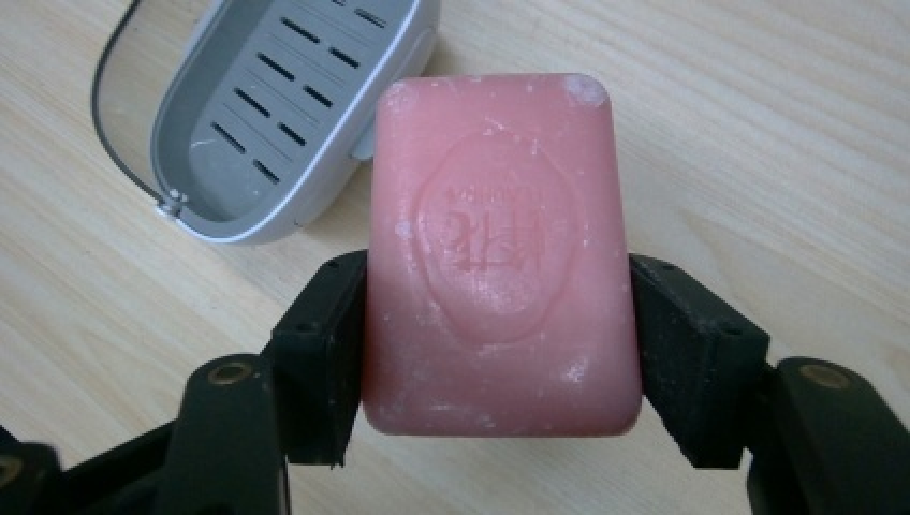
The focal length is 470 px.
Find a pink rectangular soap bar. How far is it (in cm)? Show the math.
Pixel: (501, 350)
Endpoints: (502, 76), (502, 434)
Apparent span = 434 - 76 = 358 px
Real span ≈ 6.9 cm
Distance from the camera = focal length * real span / apparent span = 470 * 6.9 / 358 = 9.1 cm
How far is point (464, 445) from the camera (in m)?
0.191
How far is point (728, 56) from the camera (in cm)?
17.6
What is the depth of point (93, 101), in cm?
22.3
